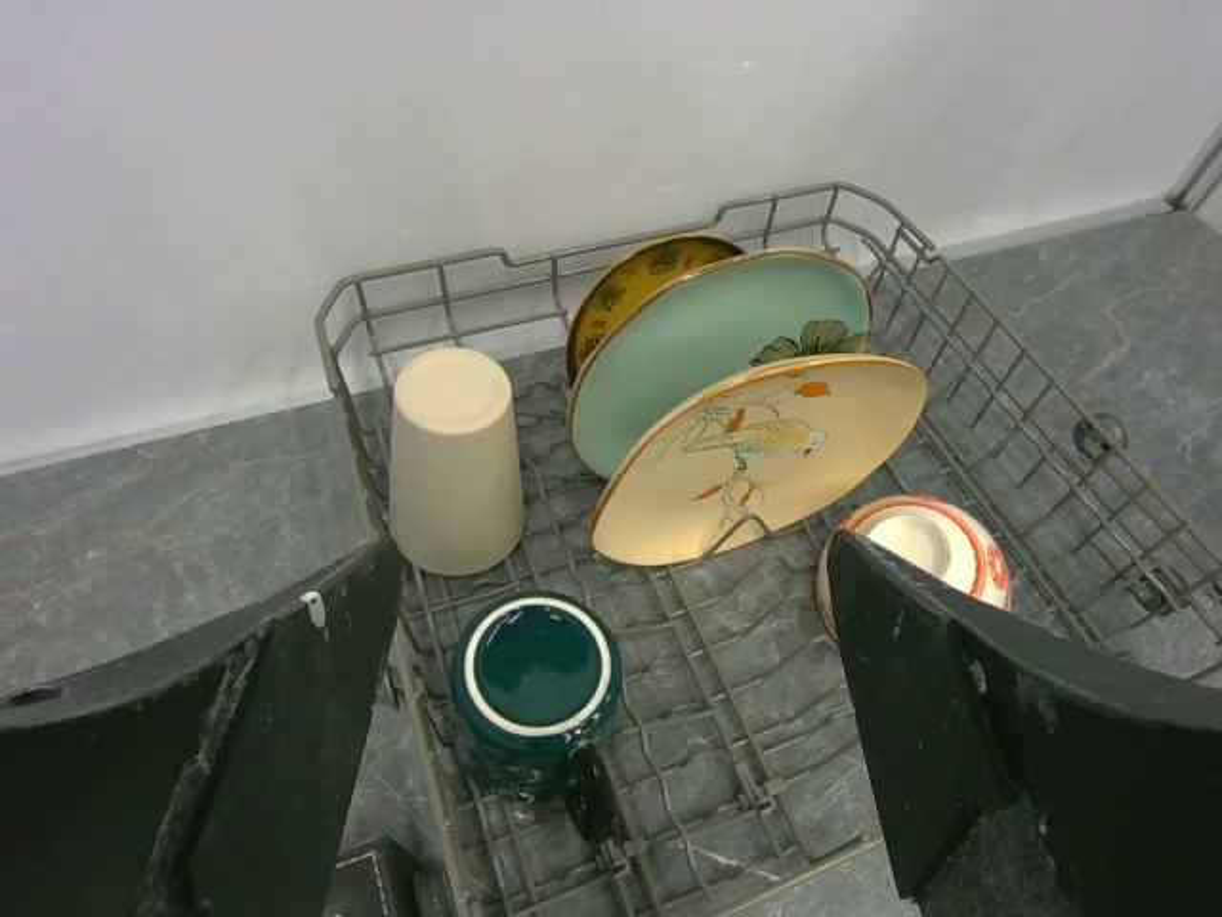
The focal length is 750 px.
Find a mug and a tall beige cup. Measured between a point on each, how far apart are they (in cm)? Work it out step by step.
Mug: at (537, 669), depth ~ 35.5 cm
Tall beige cup: at (455, 482), depth ~ 40.1 cm
Offset across the image ~ 10.0 cm
Depth offset = 40.1 - 35.5 = 4.6 cm
Total distance = sqrt(offset across the image**2 + depth offset**2) = sqrt(10.0**2 + 4.6**2) = 11.0 cm
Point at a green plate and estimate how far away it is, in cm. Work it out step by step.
Location: (778, 304)
Opposite edges: (569, 414), (856, 270)
Apparent size = sqrt((856 - 569)**2 + (414 - 270)**2) = 321 px
Actual size ~ 18.0 cm
Depth = focal length * actual size / apparent size = 750 * 18.0 / 321 = 42.1 cm
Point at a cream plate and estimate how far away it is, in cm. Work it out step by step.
Location: (783, 438)
Opposite edges: (592, 534), (918, 371)
Apparent size = sqrt((918 - 592)**2 + (534 - 371)**2) = 364 px
Actual size ~ 19.3 cm
Depth = focal length * actual size / apparent size = 750 * 19.3 / 364 = 39.8 cm
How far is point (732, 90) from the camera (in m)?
0.521
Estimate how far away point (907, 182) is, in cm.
65.4
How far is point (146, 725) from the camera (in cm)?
7.1
